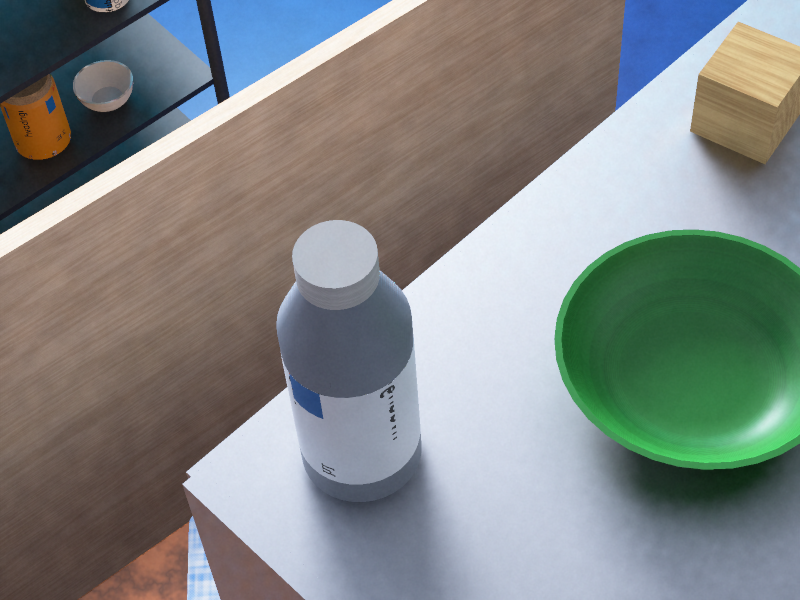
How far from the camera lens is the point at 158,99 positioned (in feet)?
7.235

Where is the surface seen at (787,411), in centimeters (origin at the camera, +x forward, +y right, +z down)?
(65.5, 16.0, 4.6)

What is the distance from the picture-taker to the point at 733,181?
2.426 feet

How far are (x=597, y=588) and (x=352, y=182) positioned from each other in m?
0.912

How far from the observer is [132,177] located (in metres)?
1.290

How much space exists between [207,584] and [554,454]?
69.6 cm

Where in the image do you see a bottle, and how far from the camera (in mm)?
(350, 365), 572 mm

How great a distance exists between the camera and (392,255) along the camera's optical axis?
5.352 feet

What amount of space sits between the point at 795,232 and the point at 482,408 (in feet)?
0.557

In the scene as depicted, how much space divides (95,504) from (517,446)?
38.70 inches

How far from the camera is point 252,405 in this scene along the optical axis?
5.391 feet

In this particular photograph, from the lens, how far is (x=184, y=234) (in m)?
1.383

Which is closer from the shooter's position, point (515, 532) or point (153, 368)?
point (515, 532)

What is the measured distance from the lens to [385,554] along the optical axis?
0.637m

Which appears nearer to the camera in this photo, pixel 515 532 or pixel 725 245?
pixel 515 532

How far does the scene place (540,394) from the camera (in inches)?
26.65

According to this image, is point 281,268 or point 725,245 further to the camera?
point 281,268

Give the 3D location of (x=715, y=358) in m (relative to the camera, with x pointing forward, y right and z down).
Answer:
(0.678, 0.135, 0.025)
